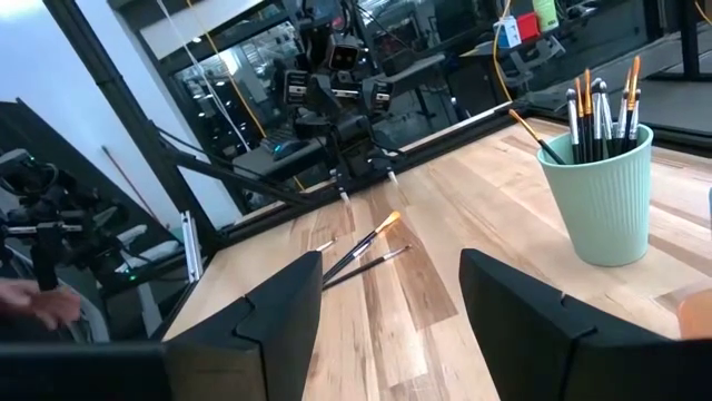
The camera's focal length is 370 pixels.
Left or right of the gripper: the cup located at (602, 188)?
right
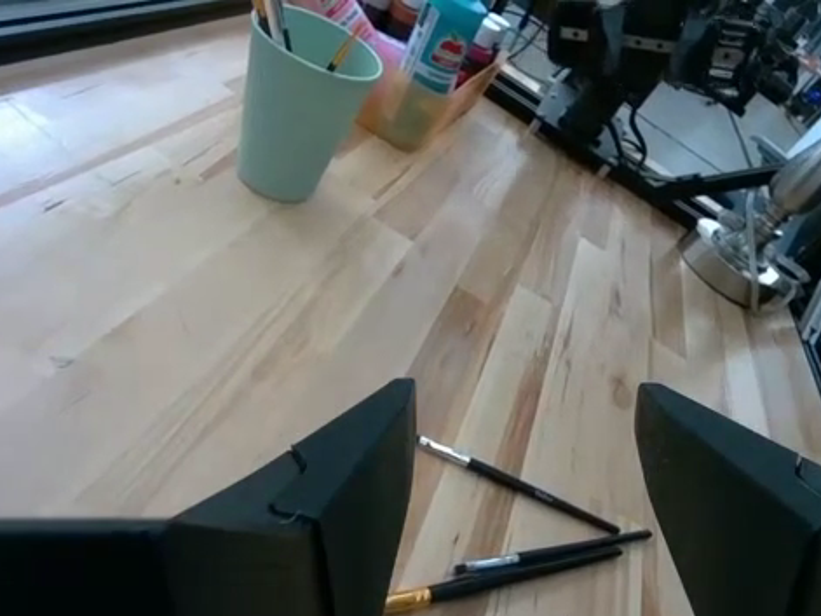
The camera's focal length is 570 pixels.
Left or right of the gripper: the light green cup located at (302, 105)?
left
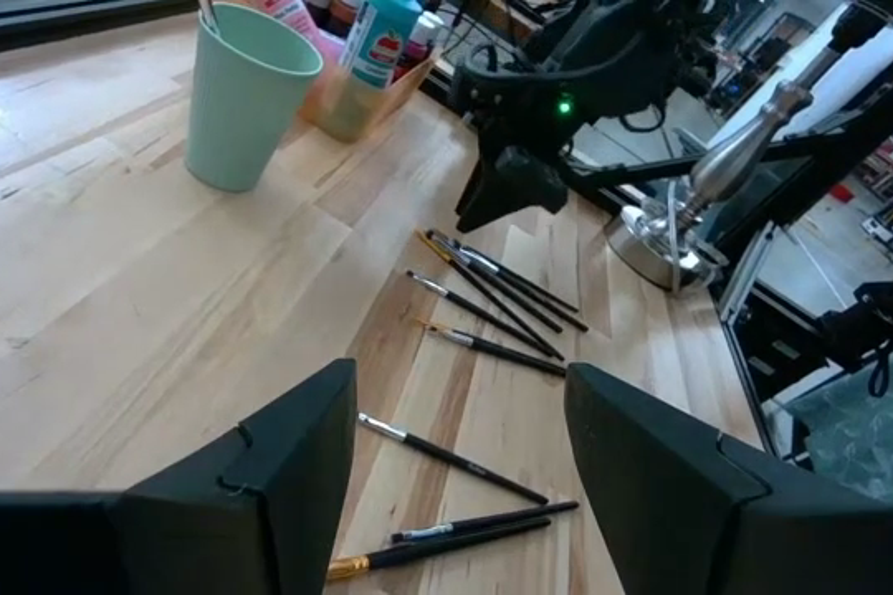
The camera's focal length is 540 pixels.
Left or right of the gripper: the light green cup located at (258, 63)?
left
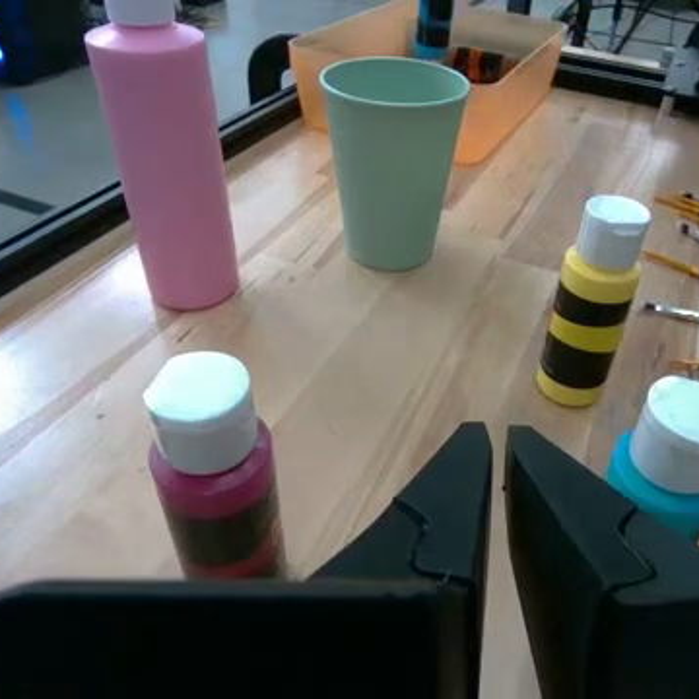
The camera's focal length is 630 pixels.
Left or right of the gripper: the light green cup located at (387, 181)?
left
